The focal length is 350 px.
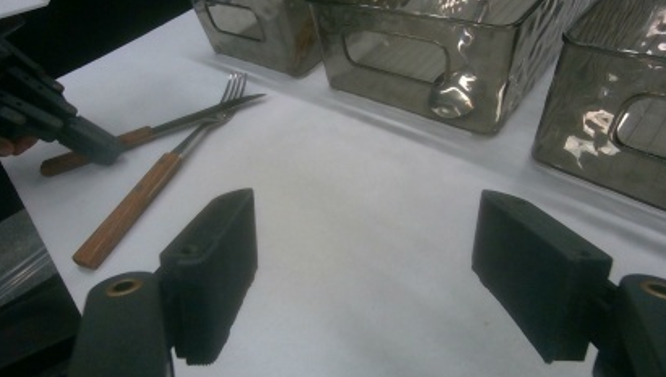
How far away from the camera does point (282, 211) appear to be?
8.94 inches

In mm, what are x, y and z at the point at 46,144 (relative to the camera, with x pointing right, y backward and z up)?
(-279, -341, 43)

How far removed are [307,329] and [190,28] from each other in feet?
1.45

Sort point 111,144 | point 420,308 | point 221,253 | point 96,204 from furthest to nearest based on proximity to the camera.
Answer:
point 111,144
point 96,204
point 420,308
point 221,253

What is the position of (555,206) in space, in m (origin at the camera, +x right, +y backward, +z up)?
(0.121, -0.191, -0.010)

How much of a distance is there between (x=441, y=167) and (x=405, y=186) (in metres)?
0.03

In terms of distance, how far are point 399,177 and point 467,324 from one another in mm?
98

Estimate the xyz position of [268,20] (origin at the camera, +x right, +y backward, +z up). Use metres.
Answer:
(-0.055, -0.298, 0.144)

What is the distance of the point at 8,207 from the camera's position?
1.20m

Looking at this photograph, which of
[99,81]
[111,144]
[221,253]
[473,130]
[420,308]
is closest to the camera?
[221,253]

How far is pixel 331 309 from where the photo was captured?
0.18m

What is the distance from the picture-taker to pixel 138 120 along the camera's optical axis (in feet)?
1.10

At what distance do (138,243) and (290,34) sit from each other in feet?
0.67

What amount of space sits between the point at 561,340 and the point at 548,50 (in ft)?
0.78

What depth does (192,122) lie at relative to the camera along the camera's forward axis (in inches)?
12.24

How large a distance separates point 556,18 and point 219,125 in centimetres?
26.1

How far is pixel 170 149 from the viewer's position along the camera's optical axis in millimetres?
295

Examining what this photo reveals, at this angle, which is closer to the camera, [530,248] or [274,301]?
[530,248]

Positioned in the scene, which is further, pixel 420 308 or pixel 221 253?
pixel 420 308

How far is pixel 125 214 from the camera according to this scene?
0.24 meters

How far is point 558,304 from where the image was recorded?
7.0 centimetres

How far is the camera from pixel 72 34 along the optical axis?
2.684 feet
